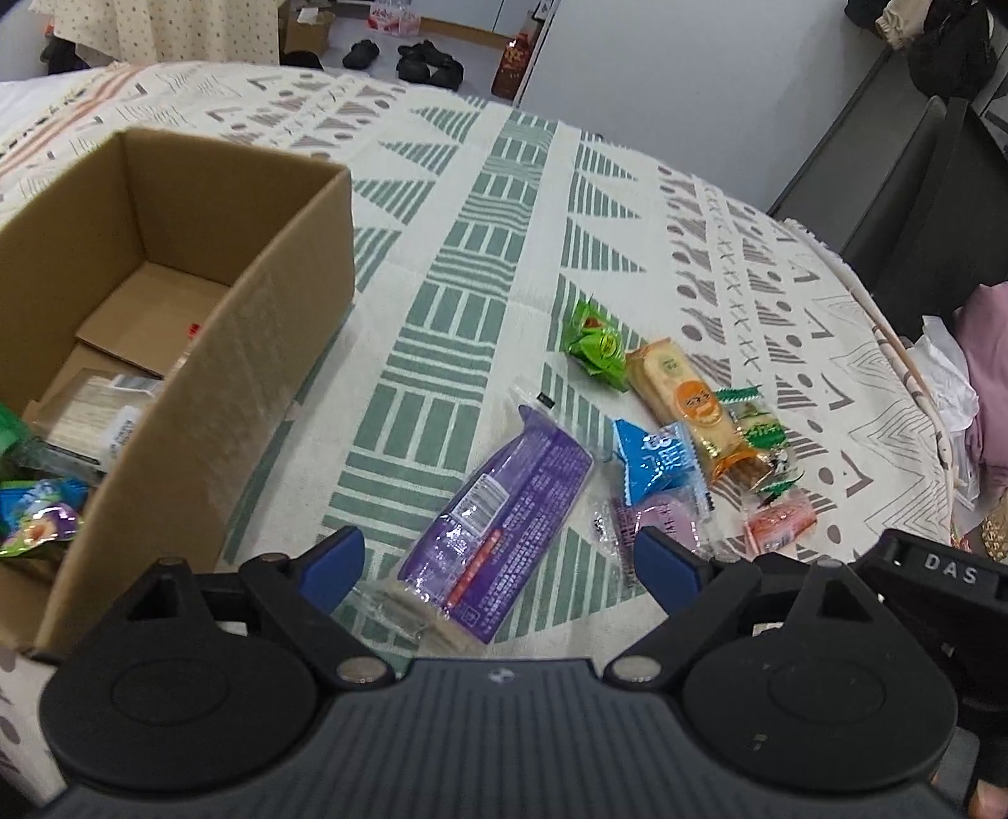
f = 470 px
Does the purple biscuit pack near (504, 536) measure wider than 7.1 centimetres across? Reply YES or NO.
NO

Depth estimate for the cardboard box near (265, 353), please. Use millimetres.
141 millimetres from the camera.

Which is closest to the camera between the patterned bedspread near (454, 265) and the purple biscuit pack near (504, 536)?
The purple biscuit pack, by the look of it.

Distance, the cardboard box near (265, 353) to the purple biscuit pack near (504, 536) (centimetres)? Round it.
About 11 centimetres apart.

